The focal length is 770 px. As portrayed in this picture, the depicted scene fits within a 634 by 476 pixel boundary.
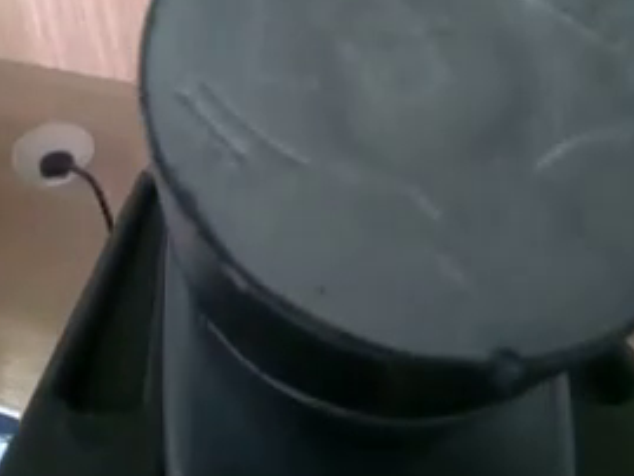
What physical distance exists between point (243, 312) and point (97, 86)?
1.859 ft

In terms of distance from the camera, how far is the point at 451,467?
0.220ft

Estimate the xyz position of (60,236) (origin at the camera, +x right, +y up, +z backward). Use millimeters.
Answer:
(-169, 1, -493)

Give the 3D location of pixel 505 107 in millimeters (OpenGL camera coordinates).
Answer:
(12, 8, -50)

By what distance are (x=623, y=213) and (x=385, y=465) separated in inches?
1.18

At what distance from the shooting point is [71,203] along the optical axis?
51.0 centimetres

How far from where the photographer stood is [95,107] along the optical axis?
566 millimetres

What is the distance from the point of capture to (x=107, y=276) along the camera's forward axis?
92mm

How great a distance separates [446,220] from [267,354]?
17 millimetres

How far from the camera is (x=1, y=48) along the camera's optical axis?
1.889 ft

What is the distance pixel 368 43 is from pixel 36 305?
1.475ft

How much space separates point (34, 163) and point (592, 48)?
1.729 ft

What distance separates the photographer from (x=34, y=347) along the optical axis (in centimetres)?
44.3

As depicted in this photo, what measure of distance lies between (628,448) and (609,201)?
0.043 metres

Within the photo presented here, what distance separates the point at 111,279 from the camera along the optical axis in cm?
9.1

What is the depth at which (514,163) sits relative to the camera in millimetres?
49

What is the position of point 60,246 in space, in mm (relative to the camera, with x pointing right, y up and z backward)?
(-167, -5, -488)

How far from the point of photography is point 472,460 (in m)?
0.067
